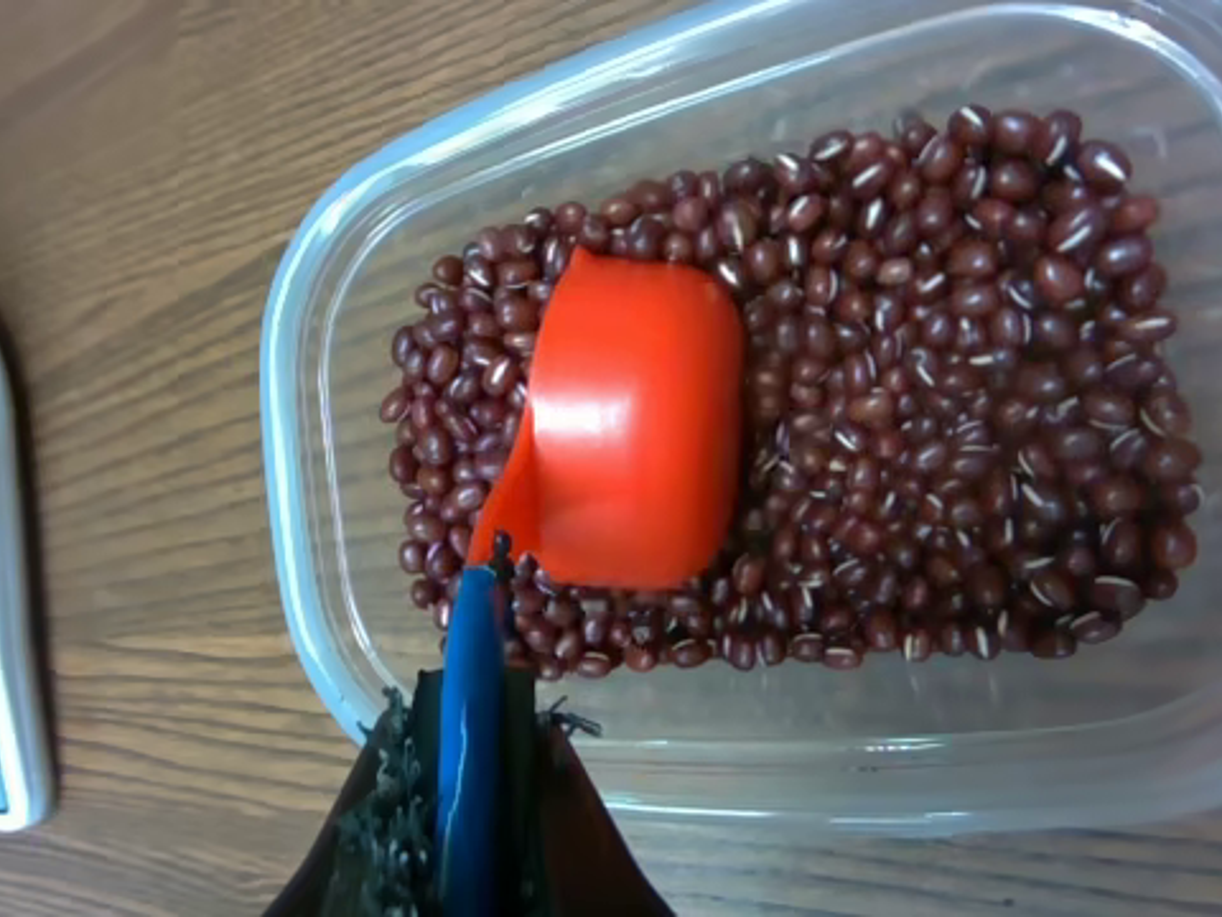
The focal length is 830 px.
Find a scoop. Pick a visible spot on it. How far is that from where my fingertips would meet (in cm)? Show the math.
Where the fingertips would meet: pixel (495, 758), depth ≈ 9.5 cm
Scoop: pixel (614, 487), depth ≈ 13.4 cm
Forward = object depth − fingertip depth = 13.4 − 9.5 = 3.9 cm
Right of the fingertips ≈ 1.9 cm
Down from the fingertips ≈ -2.9 cm
Total distance = √(forward² + right² + down²) = √(3.9² + 1.9² + (-2.9)²) = 5.2 cm
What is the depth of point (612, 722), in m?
0.201
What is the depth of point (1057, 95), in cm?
16.0
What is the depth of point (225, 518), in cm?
26.2
